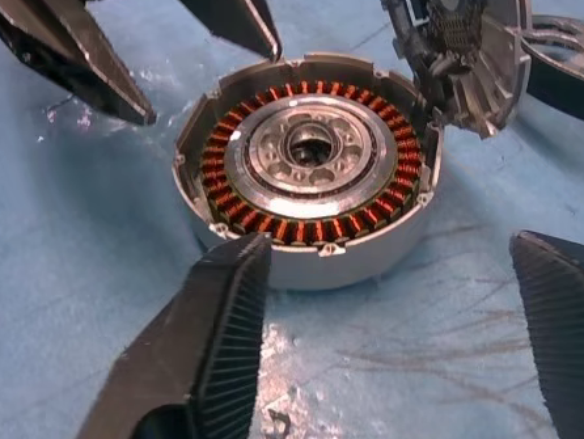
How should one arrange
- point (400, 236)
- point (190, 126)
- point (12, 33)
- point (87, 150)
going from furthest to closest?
point (87, 150)
point (190, 126)
point (400, 236)
point (12, 33)

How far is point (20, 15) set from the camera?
136 mm

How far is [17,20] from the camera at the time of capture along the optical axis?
135 mm

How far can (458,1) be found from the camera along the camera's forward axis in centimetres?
14.4

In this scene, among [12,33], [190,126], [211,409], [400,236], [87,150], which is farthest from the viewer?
[87,150]

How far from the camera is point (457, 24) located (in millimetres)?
150

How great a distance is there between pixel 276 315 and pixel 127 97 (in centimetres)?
8.7

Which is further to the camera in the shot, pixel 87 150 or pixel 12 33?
pixel 87 150

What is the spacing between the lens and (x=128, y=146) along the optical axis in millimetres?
225

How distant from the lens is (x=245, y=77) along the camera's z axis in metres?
0.20

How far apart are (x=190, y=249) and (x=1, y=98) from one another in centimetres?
13.1

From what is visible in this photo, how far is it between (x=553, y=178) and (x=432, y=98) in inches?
2.58

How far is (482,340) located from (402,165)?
0.208ft

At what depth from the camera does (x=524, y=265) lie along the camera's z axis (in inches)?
3.79

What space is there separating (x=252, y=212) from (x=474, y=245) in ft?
0.27

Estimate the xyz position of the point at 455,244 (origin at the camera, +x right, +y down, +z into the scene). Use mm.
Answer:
(60, 9, 187)

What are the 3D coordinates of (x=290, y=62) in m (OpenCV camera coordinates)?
(-0.001, -0.063, 0.206)

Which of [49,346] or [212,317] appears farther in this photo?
[49,346]

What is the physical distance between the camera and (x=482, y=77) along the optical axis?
14.7cm

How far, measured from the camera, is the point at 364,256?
0.528 feet

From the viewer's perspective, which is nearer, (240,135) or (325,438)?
(325,438)

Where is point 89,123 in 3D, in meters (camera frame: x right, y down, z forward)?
(-0.090, -0.043, 0.234)

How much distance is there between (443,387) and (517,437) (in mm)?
25
